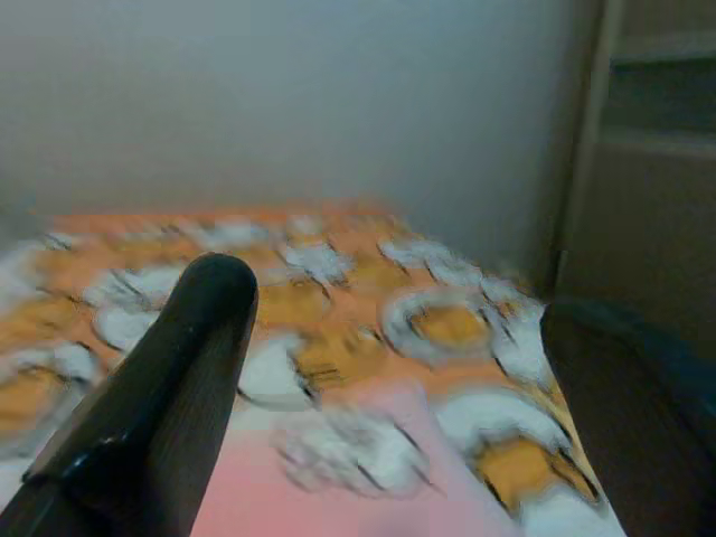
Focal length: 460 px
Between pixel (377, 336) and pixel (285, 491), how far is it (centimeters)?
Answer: 25.8 cm
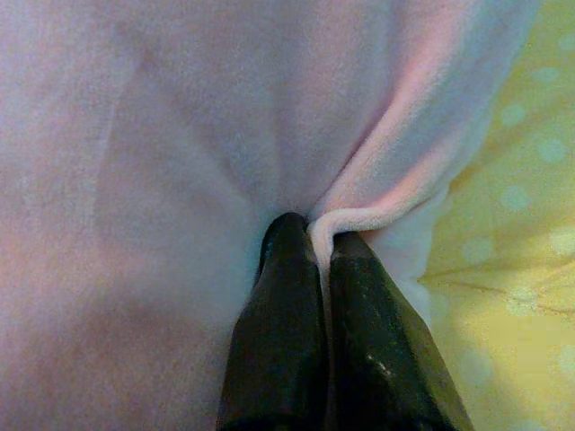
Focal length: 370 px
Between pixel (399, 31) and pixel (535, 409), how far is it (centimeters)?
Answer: 10.0 cm
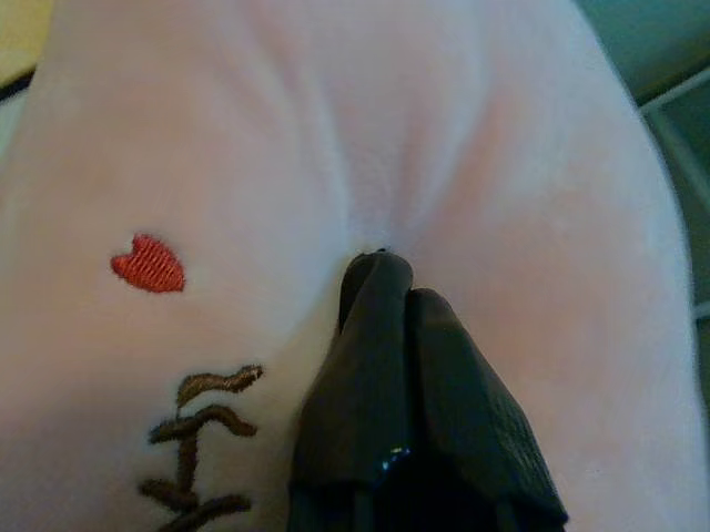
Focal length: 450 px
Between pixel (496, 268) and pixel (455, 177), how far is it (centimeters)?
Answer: 2.5 cm
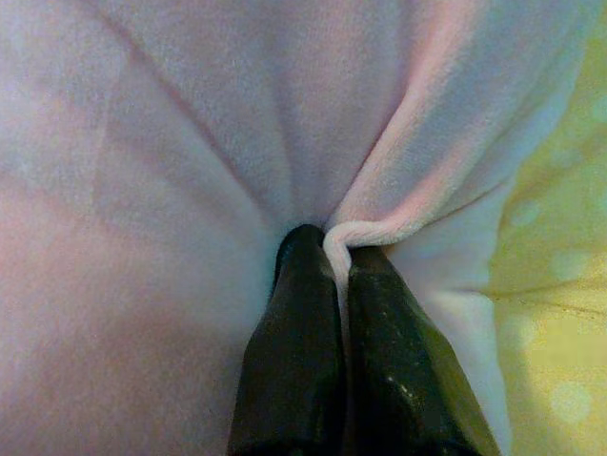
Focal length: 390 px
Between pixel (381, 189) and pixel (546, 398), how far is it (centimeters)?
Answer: 7.1 cm
